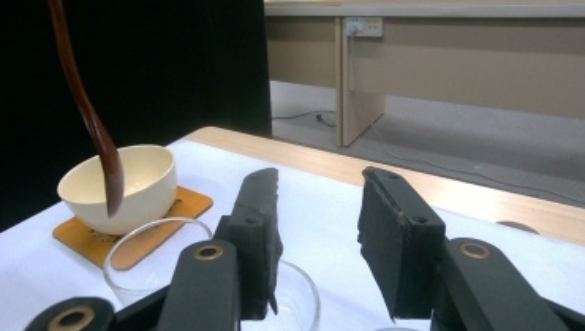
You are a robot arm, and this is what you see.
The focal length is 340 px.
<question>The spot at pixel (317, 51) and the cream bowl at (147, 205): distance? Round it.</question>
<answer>1.58 m</answer>
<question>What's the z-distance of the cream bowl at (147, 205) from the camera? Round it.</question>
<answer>0.35 m</answer>
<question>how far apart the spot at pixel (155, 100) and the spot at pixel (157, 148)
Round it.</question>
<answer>0.84 m</answer>
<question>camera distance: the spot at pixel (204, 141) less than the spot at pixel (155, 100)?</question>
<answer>Yes</answer>
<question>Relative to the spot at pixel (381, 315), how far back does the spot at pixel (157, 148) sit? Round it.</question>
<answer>0.14 m</answer>
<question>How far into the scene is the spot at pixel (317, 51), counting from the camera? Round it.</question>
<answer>1.78 m</answer>
